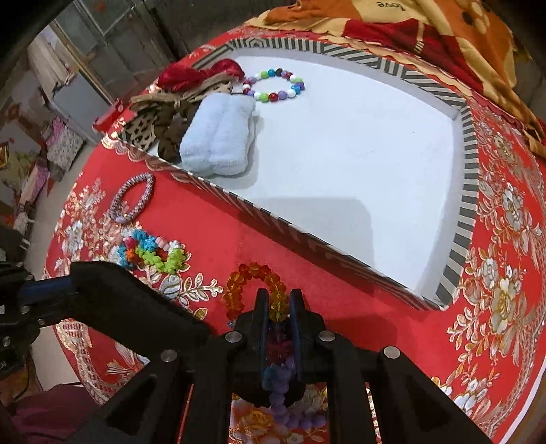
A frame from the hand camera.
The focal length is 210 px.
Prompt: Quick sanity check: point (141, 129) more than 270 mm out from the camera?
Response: Nope.

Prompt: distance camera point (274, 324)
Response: Around 115 mm.

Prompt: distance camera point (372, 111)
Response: Around 160 mm.

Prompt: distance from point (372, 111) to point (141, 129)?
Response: Around 249 mm.

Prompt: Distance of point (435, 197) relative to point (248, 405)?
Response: Around 210 mm.

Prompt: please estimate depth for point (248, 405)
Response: Around 114 mm.

